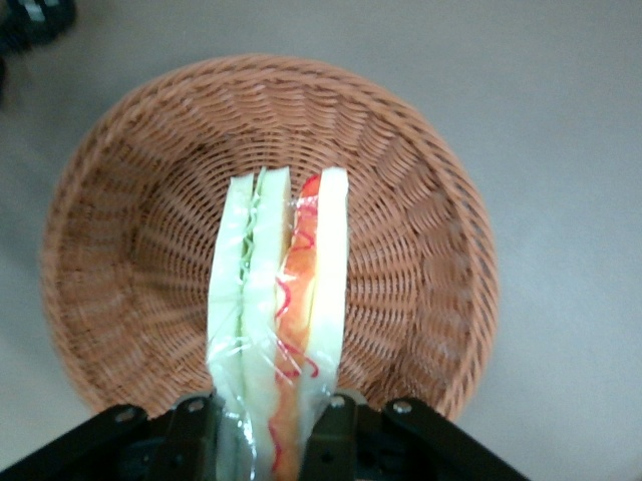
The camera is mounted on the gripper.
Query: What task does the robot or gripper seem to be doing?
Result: It seems to be picking up a wrapped food item from a round container or placing it there.
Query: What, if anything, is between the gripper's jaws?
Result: The gripper has a sandwich in clear plastic wrap between its jaws.
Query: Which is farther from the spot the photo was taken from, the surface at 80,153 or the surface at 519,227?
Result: the surface at 519,227
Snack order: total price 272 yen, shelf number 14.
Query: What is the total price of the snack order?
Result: 272 yen
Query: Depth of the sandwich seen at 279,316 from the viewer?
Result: approx. 122 mm
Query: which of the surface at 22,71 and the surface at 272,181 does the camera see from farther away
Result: the surface at 22,71
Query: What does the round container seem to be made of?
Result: It seems to be made of woven wicker or a similar woven material.
